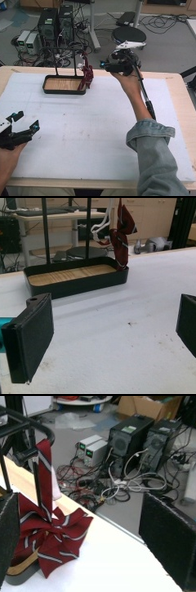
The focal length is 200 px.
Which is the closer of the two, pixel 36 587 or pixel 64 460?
pixel 36 587

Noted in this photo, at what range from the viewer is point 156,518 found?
9.8cm

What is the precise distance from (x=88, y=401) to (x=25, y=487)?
102.72 inches

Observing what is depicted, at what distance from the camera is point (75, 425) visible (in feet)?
7.968

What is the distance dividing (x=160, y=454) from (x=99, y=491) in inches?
20.75

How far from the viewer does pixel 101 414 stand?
280.8cm

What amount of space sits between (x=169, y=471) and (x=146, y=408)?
3.080ft

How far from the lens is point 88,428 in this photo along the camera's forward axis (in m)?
2.410

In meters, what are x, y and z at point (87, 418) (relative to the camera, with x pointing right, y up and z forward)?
(-0.139, 0.951, 2.626)

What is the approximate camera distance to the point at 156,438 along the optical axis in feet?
5.141

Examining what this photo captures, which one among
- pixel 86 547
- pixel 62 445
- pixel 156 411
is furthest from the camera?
pixel 156 411

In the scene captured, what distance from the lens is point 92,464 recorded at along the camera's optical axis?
5.585 feet

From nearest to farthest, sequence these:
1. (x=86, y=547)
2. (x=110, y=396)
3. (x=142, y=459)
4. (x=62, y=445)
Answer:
(x=86, y=547)
(x=142, y=459)
(x=62, y=445)
(x=110, y=396)

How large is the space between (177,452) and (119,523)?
3.449 ft

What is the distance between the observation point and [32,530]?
0.214 metres

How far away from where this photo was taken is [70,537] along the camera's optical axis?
247mm

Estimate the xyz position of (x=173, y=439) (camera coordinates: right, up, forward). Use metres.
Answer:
(0.545, 0.404, 1.659)

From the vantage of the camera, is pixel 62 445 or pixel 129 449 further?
pixel 62 445

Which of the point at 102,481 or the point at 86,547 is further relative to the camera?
the point at 102,481

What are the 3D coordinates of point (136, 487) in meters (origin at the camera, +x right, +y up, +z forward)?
(0.271, 0.047, 1.573)

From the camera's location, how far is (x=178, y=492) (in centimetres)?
161.3

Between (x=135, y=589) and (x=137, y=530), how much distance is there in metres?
1.058

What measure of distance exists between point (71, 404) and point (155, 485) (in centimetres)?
165.8
